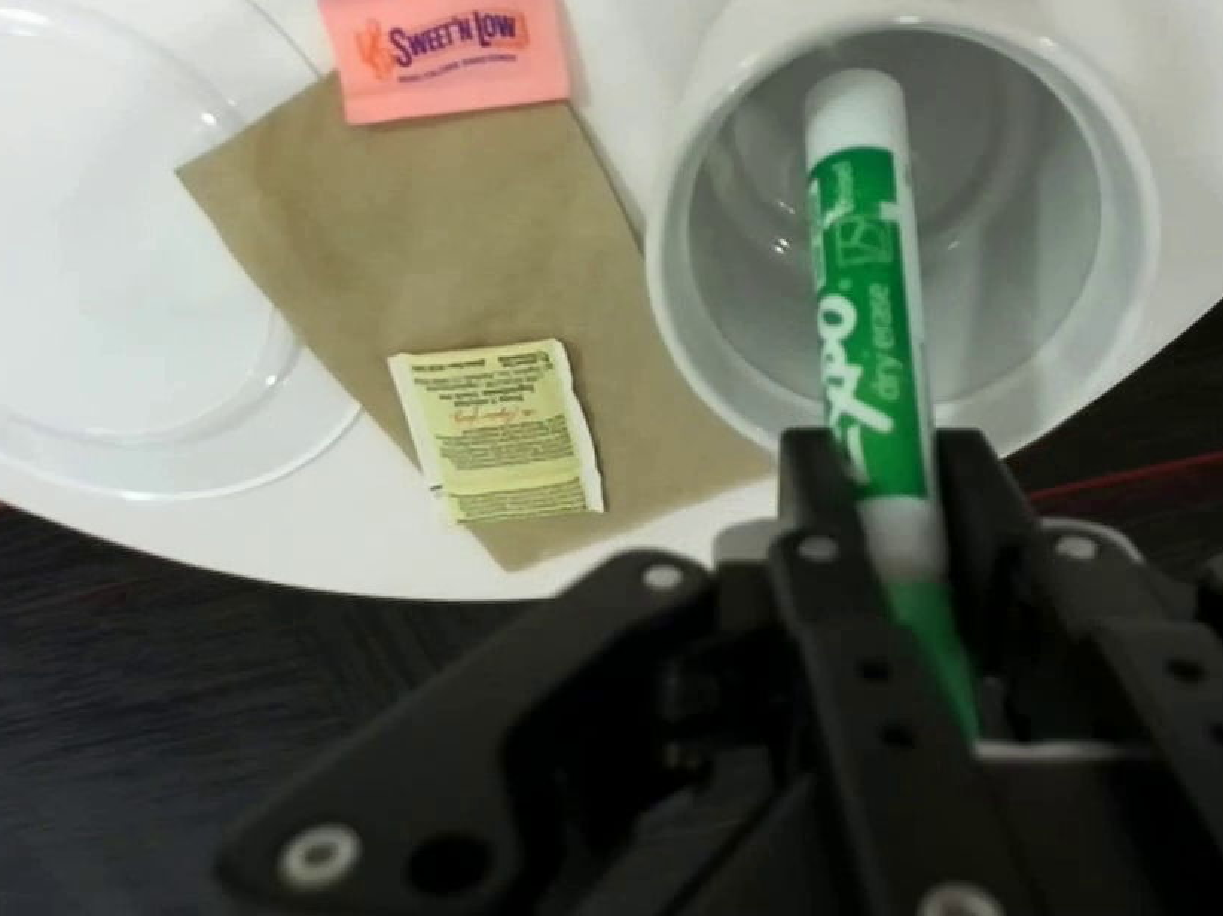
1. Up or down in the image: which way must the yellow packet move to reach the brown napkin at pixel (467, 247)?
A. up
B. down
A.
2. Check this for me: is the yellow packet narrower than 7.1 centimetres?
A. No
B. Yes
B.
